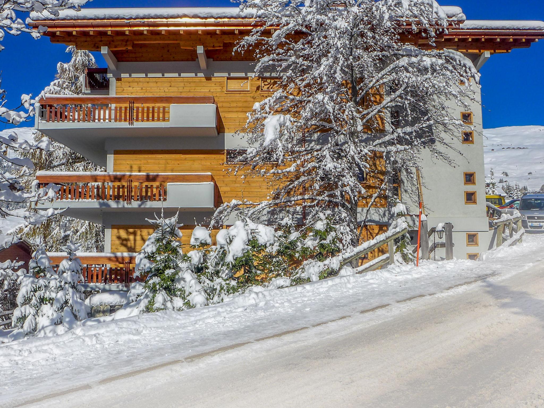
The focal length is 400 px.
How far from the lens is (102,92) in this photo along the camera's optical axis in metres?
18.5

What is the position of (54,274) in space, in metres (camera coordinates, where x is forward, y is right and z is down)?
(10.48, -5.70, 1.85)

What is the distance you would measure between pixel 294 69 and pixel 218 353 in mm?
12280

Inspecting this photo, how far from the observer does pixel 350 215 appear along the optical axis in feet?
44.7

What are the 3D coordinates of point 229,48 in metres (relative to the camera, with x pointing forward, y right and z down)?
(17.05, -1.80, -6.62)

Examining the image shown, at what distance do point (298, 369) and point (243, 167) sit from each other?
12.2 meters

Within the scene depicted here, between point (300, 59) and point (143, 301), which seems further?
point (300, 59)

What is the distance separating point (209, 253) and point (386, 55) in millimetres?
9739

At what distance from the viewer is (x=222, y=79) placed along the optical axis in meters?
17.1

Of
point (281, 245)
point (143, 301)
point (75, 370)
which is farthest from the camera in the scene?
point (281, 245)

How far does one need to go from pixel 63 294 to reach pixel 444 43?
1728 centimetres

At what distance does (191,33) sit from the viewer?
1622 cm

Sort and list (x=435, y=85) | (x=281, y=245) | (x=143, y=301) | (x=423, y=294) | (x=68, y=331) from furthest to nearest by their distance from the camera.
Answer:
(x=435, y=85) → (x=281, y=245) → (x=143, y=301) → (x=423, y=294) → (x=68, y=331)

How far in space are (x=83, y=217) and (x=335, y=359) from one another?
15642mm

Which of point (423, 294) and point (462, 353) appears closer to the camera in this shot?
point (462, 353)

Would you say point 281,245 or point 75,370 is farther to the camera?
point 281,245

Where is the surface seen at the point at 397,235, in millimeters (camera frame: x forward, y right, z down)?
(10383, 3247, 809)

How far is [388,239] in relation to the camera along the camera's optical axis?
10.3 m

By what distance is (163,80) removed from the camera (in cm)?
1711

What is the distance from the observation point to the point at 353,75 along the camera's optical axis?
45.7 ft

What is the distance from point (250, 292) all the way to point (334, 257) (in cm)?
293

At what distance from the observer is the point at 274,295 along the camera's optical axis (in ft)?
26.0

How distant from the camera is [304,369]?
4.41 m
